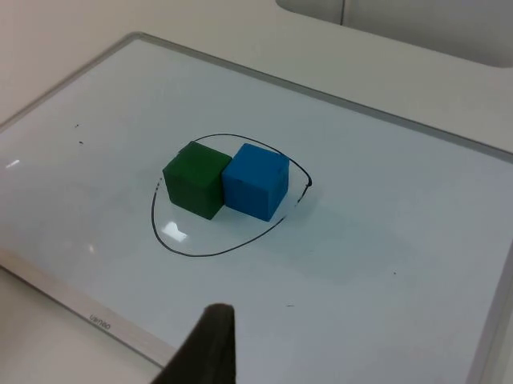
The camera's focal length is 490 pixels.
[request] Would lifting the whiteboard at pixel [378, 283] straight up in the picture leave it on the left side of the image?
[reply] No.
[request] Should a planner that only sees the left half of the picture be able to grasp the whiteboard at pixel [378, 283]?
[reply] No.
